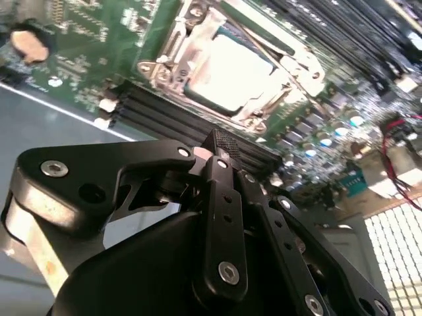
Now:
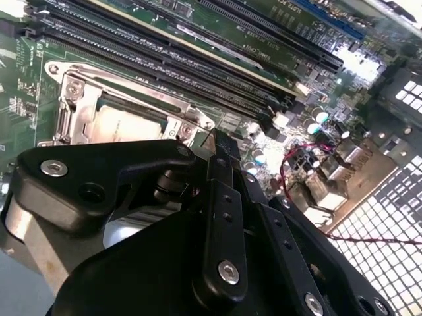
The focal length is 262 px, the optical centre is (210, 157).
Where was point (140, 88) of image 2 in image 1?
[263, 21]
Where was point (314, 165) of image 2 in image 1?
[409, 137]
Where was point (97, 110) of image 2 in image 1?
[212, 39]
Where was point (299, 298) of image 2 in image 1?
on the gripper
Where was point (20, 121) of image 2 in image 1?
[127, 36]
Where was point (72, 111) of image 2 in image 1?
[185, 35]
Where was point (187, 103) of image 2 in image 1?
[305, 46]
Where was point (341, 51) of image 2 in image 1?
out of view
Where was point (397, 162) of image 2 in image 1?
out of view
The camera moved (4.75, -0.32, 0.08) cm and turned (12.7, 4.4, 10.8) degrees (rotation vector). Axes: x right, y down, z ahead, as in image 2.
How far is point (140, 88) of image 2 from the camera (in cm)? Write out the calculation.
Match in image 1: (263, 21)
Lens distortion: small
Corrected for the turn = (263, 21) rotated by (-12.7, -4.4, -10.8) degrees = (220, 84)
Disparity in x = 220 − 140 = 80 px
Pixels from centre = 220 − 210 = 10 px
Depth = (focal length × move right − pixels from centre × move ahead) ÷ disparity = (262 × 4.75 − 10 × 0.08) ÷ 80 = (1244.5 − 0.8) ÷ 80 = 1243.7 ÷ 80 = 15.5 cm
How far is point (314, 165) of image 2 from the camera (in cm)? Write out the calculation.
Match in image 1: (409, 137)
Lens distortion: small
Corrected for the turn = (409, 137) rotated by (-12.7, -4.4, -10.8) degrees = (376, 161)
Disparity in x = 376 − 314 = 62 px
Pixels from centre = 376 − 210 = 166 px
Depth = (focal length × move right − pixels from centre × move ahead) ÷ disparity = (262 × 4.75 − 166 × 0.08) ÷ 62 = (1244.5 − 13.28) ÷ 62 = 1231.22 ÷ 62 = 19.9 cm
